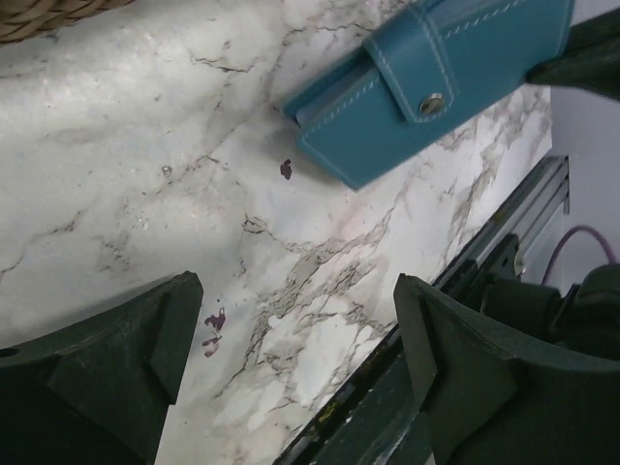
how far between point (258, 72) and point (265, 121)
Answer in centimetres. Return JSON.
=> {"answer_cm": 2.2}
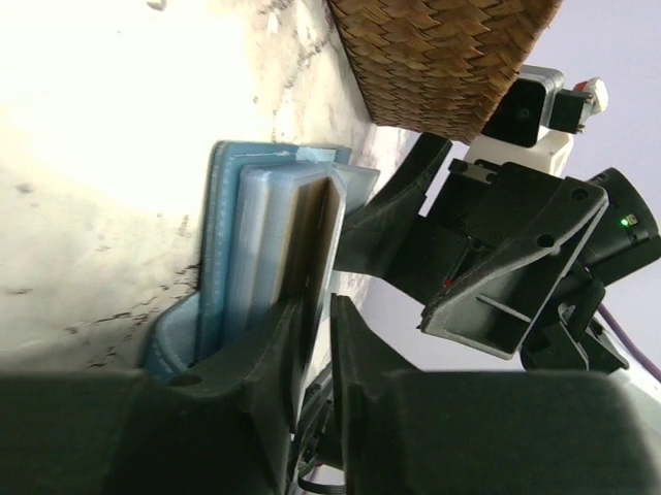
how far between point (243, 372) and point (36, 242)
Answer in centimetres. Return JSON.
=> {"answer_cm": 4.1}
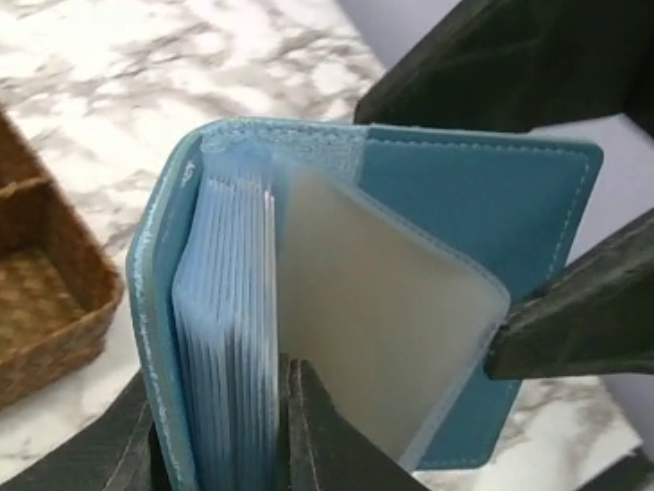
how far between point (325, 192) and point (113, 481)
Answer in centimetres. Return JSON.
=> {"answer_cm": 9.1}
